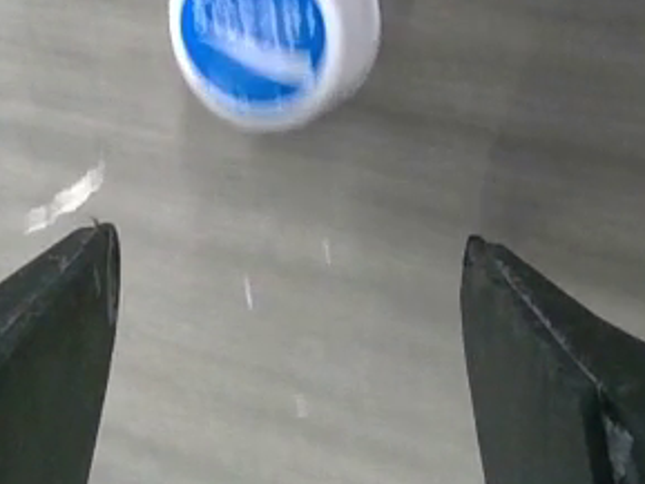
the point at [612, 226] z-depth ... 14.7 cm.
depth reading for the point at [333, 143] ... 15.9 cm.
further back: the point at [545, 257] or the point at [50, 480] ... The point at [545, 257].
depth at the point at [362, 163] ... 15.9 cm.
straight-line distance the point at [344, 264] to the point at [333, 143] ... 2.2 cm.
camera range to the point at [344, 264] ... 16.9 cm.
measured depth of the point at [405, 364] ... 17.3 cm.
